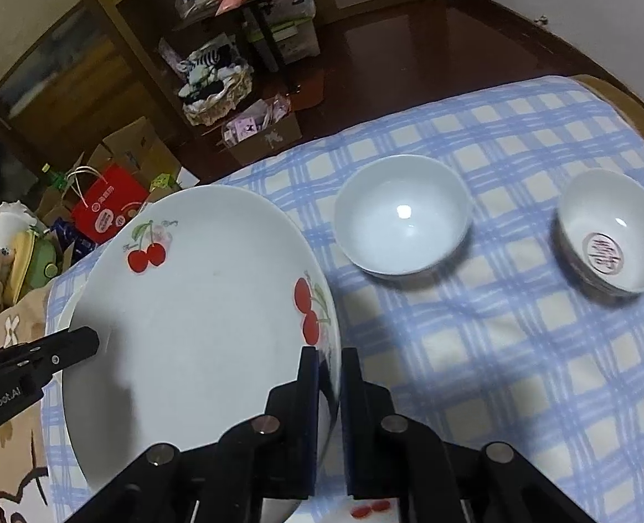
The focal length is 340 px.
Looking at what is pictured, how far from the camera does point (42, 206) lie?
3.030 feet

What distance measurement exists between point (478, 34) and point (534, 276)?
160.4 cm

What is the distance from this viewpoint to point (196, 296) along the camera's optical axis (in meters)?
0.180

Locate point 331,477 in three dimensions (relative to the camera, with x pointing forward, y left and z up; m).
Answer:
(0.225, -0.007, -0.165)

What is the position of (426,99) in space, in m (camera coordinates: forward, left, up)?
(1.064, -0.364, 0.569)

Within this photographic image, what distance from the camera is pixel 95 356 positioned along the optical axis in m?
0.177

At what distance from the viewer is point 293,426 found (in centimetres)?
7.9

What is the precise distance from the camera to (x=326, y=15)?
1.492 metres

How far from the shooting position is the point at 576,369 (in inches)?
7.56

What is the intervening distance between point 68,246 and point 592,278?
3.665 feet

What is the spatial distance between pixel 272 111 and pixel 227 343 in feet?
3.359

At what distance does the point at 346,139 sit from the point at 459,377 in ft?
0.918

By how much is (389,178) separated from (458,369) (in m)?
0.169

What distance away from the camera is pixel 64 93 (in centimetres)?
94.8

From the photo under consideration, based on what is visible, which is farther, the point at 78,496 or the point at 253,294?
the point at 78,496

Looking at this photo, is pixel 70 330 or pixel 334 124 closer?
pixel 70 330

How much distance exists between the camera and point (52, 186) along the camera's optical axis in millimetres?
955

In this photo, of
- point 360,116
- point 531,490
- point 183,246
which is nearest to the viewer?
point 531,490

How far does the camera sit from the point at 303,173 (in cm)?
37.1

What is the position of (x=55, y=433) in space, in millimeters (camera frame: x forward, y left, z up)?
(314, 365, -230)

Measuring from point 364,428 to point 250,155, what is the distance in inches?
42.93

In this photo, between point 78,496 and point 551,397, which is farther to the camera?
point 78,496

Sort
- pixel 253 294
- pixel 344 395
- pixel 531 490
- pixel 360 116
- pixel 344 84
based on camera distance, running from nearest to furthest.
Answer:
pixel 531 490, pixel 344 395, pixel 253 294, pixel 360 116, pixel 344 84
